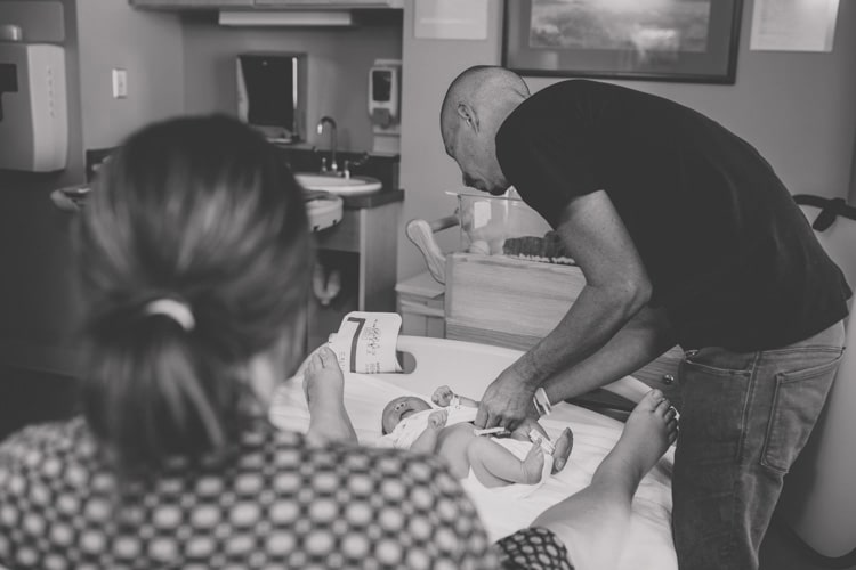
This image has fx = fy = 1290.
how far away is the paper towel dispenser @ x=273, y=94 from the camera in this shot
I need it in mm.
4174 mm.
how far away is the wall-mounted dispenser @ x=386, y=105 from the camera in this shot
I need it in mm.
3998 mm.
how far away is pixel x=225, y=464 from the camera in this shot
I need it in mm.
1845 mm.
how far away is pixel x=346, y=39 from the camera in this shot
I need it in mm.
4143 mm.
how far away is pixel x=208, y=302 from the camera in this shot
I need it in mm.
1824 mm.
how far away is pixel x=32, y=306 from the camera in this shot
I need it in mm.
4218 mm.
